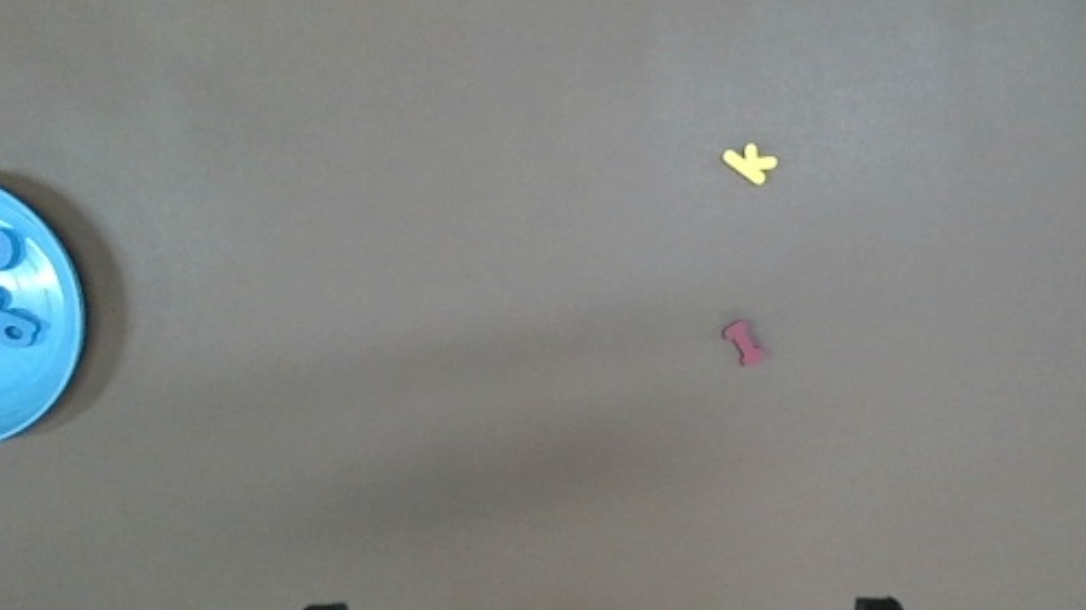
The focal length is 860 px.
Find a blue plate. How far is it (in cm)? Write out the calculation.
Pixel: (18, 298)
Edges: (18, 201), (18, 432)
Size in pixels = 432 − 201 = 231 px
Real size ≈ 16.5 cm
Depth = focal length × real size / size in pixels = 860 × 16.5 / 231 = 61.4 cm
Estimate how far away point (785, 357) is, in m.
0.609
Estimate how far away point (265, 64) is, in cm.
59.8
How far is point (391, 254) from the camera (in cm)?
61.0
